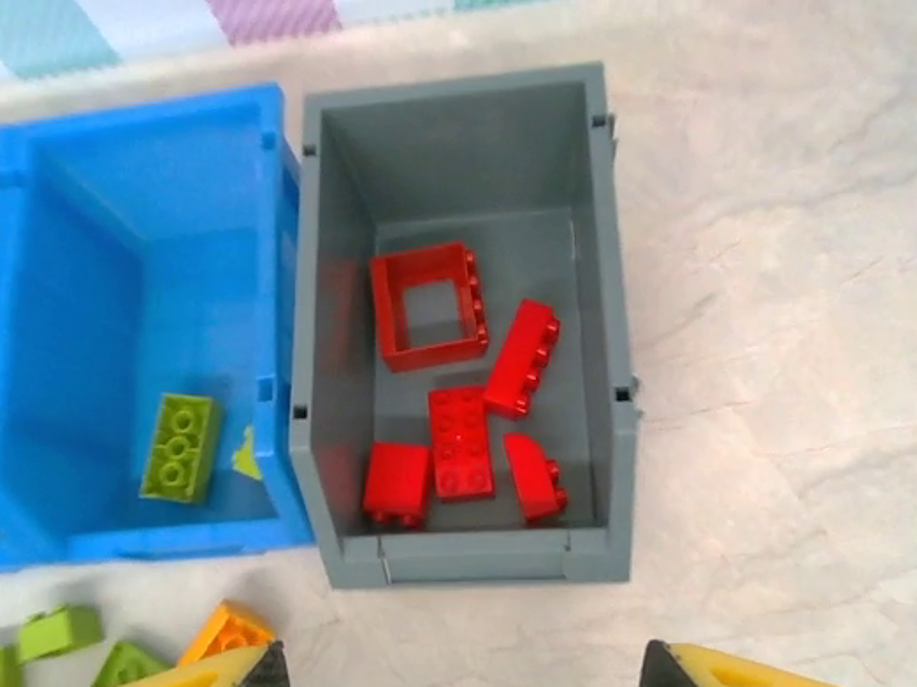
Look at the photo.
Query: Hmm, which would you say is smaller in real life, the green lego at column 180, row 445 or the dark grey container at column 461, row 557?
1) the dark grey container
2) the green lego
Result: 2) the green lego
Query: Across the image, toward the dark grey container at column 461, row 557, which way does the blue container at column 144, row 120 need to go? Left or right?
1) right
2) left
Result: 1) right
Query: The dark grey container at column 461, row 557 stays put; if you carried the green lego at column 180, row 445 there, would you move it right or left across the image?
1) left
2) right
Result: 2) right
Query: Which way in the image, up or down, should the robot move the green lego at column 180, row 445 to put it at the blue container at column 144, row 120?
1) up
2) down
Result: 1) up
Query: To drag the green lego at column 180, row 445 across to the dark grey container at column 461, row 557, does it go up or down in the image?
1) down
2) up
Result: 1) down
